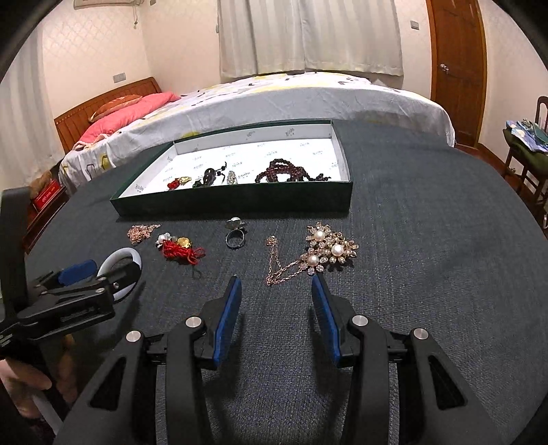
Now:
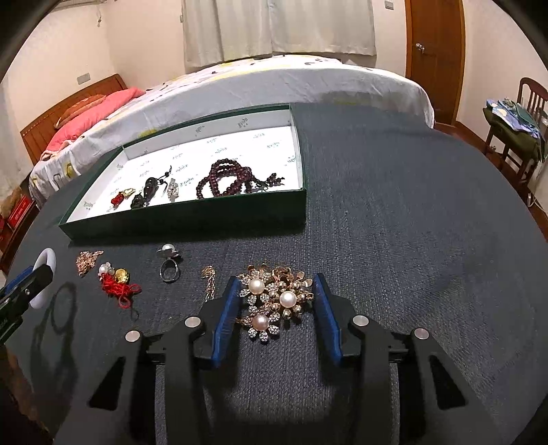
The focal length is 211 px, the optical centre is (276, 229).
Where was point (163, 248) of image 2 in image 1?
[232, 219]
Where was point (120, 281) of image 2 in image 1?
[183, 246]
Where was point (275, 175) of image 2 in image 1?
[322, 175]
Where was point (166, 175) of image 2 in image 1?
[222, 168]
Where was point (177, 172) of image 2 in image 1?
[233, 167]
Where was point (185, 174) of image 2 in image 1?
[241, 169]
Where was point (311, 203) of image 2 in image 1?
[353, 197]
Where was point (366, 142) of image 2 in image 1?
[395, 155]
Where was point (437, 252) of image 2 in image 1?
[451, 238]
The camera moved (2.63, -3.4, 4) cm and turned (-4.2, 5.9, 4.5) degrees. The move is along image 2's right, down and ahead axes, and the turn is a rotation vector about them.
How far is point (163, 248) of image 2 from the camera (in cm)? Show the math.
Same point in image 1: (232, 219)
Lens distortion: too large to triangulate
Depth by eye ≈ 14.8 cm
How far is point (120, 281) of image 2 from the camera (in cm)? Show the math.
Same point in image 1: (183, 246)
Lens distortion: too large to triangulate
Depth by eye ≈ 14.1 cm
